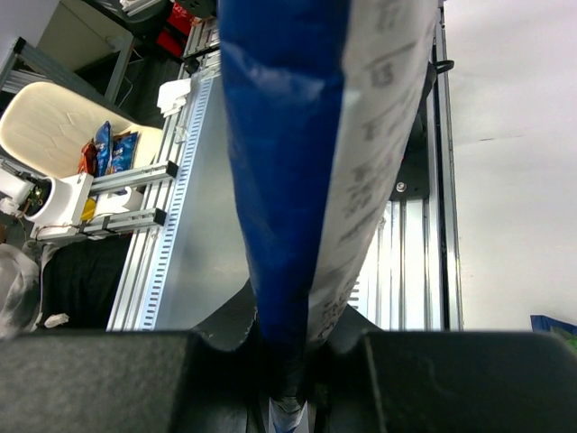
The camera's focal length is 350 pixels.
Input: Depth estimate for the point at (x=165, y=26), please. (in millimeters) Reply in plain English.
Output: 1616 millimeters, roughly.
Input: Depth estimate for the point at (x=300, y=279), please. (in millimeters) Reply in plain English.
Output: 60 millimeters, roughly.
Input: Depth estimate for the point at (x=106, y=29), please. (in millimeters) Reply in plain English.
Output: 2811 millimeters, roughly.
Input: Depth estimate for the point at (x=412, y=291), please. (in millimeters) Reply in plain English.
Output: 441 millimeters, roughly.
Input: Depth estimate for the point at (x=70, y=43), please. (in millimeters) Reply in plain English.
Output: 2882 millimeters, roughly.
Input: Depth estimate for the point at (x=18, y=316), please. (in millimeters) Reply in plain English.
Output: 818 millimeters, roughly.
